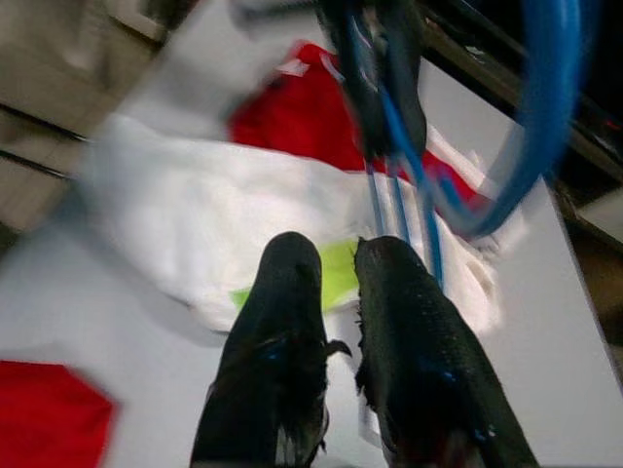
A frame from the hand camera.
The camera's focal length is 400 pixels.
Prompt: whats closer to the camera the spot at column 296, row 189 or the spot at column 171, row 352
Response: Closer: the spot at column 171, row 352

Prompt: Is the spot at column 223, row 219 more in the foreground than the spot at column 311, row 63?
Response: Yes

Prompt: Order the spot at column 150, row 231 and the spot at column 313, row 441 by distance to the camera: which is closest?
Response: the spot at column 313, row 441

Prompt: What's the camera depth reading for the spot at column 123, row 151?
Response: It's 280 mm away.

Prompt: Can you measure the spot at column 313, row 441 to the spot at column 296, row 189?
Response: ~295 mm

Prompt: How far is the spot at column 123, row 151 away from the spot at column 150, row 231?
Response: Looks like 63 mm.

Prompt: The spot at column 223, row 219 is how far from the spot at column 171, row 352?
Response: Close to 102 mm.

